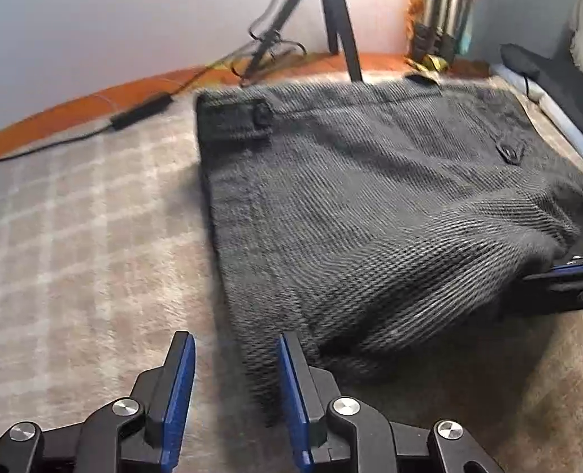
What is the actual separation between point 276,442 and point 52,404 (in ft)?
0.43

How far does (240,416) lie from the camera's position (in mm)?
163

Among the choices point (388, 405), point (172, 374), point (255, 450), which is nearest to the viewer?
point (172, 374)

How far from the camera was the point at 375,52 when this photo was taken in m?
0.49

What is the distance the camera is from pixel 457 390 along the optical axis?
0.590 feet

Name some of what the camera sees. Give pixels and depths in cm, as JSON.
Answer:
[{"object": "black tripod", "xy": [333, 7], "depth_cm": 31.8}, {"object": "bed", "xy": [61, 238], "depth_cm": 22.3}, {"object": "orange strip", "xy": [107, 103], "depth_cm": 35.6}, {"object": "pants", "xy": [361, 193], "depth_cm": 24.5}]

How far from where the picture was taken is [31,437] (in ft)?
0.17

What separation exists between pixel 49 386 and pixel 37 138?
0.979ft

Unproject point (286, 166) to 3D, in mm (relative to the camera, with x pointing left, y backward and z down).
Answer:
(3, -248, -51)

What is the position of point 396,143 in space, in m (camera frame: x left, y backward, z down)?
(-0.093, -0.286, -0.081)

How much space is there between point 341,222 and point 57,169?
10.33 inches

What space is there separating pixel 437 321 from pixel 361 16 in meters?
0.46

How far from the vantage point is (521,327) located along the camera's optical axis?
20.9 cm

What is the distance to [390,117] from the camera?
0.30m

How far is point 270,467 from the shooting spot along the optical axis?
0.15m

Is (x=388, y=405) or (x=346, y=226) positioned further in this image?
(x=346, y=226)

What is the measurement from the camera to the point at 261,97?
0.25 metres

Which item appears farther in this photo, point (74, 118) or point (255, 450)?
point (74, 118)
